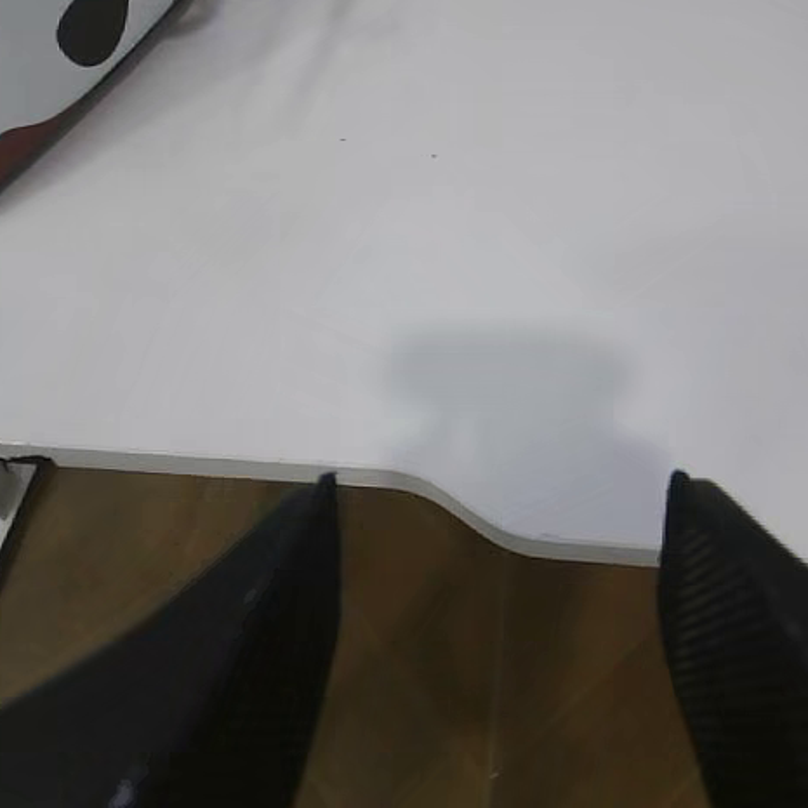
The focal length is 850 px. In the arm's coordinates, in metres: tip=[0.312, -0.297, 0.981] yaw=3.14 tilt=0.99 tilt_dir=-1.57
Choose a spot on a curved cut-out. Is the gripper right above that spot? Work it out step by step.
Curved cut-out: at (94, 21)
Where the gripper would land: (489, 745)
Offset right in the picture ≈ -0.193 m
Offset up in the picture ≈ 0.330 m
Picture right, in the arm's axes = (cos(yaw), sin(yaw)) = (cos(3.14), sin(3.14)) = (-1.000, 0.002)
Picture up, in the arm's axes = (-sin(yaw), cos(yaw)) = (-0.002, -1.000)
Move = offset right * picture right + offset up * picture up = -0.193 * (-1.000, 0.002) + 0.330 * (-0.002, -1.000) = (0.192, -0.330) m
New position = tip + move = (0.312, -0.297) + (0.192, -0.330) = (0.504, -0.627) m
Length of the move = sqrt(0.192^2 + (-0.330)^2) = 0.382 m
Lined up (within 0.02 m)? 0.382 >= 0.02, so no
